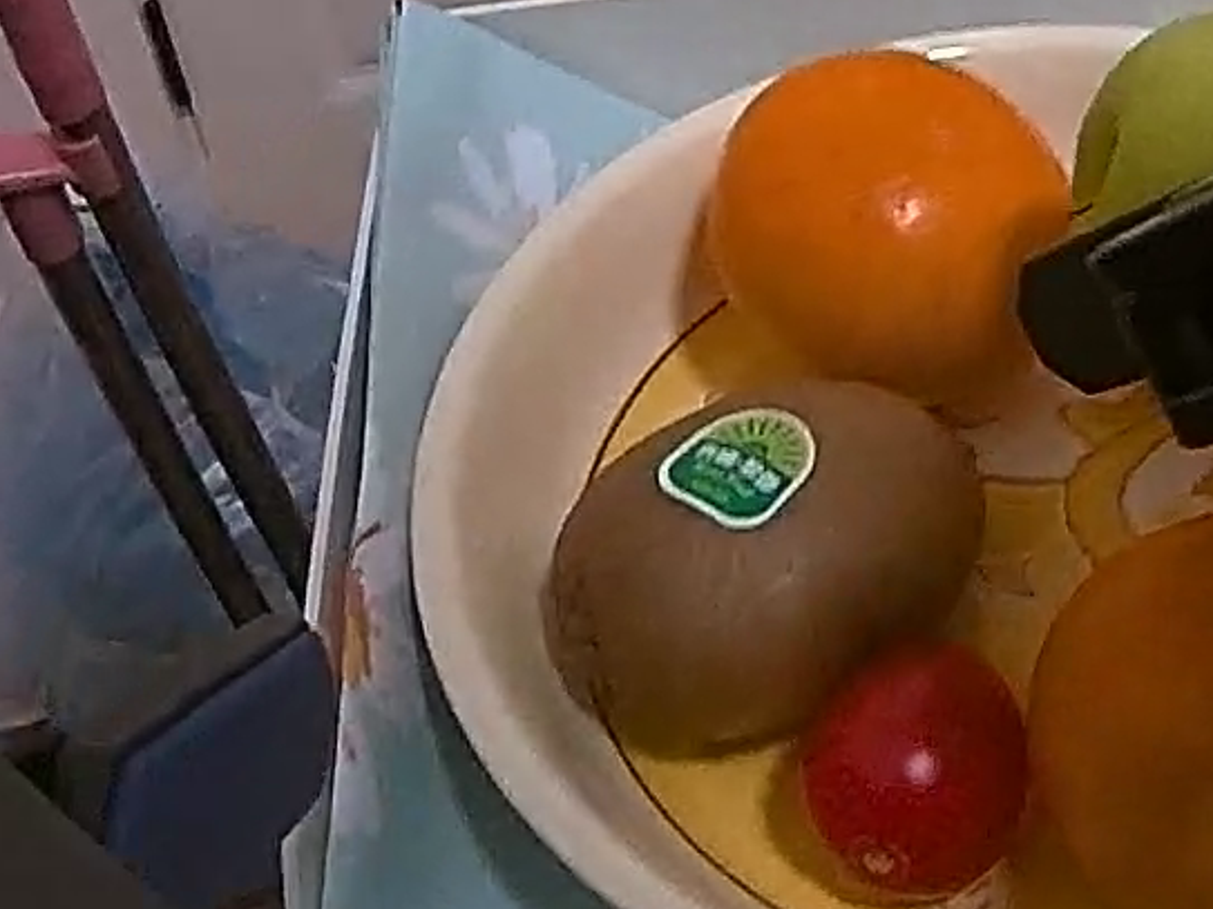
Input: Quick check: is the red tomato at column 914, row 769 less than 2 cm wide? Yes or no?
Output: No.
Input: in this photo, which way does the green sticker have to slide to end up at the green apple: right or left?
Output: Right.
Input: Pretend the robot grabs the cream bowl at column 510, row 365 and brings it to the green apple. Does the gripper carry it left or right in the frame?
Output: Right.
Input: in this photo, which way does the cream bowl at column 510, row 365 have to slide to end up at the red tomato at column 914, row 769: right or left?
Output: Right.
